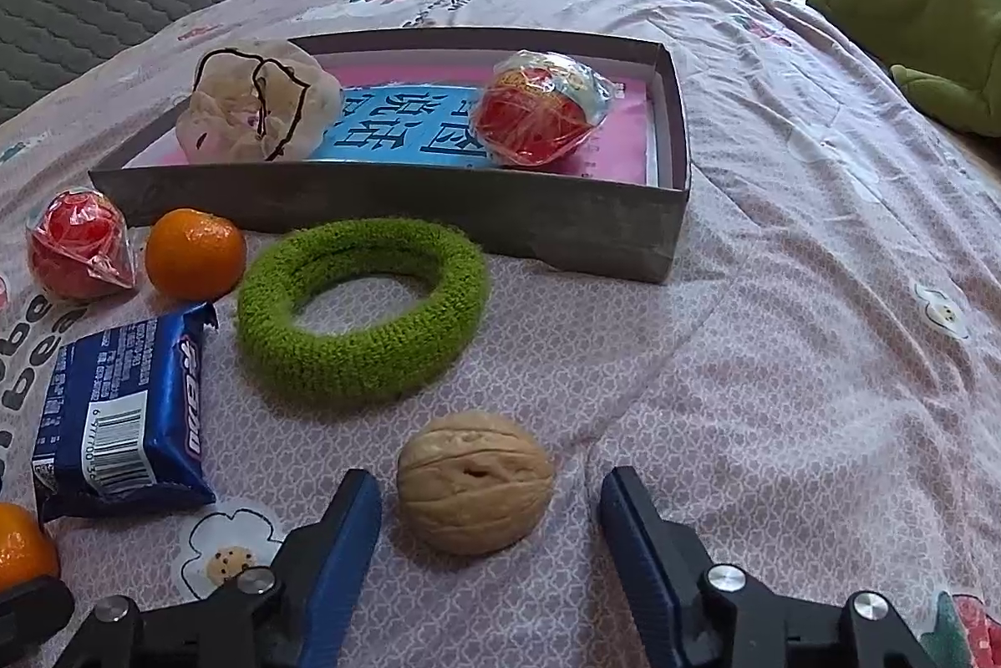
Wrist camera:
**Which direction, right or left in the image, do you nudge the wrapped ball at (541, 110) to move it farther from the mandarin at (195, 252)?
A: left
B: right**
B: right

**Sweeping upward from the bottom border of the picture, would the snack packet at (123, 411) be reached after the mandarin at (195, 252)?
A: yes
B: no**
B: no

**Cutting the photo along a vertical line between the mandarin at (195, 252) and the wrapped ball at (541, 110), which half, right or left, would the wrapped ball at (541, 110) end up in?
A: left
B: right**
B: right

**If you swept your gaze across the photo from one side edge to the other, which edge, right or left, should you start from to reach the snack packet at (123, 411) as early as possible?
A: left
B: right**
A: left

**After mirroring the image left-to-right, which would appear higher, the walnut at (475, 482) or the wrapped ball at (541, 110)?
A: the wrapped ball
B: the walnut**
A: the wrapped ball

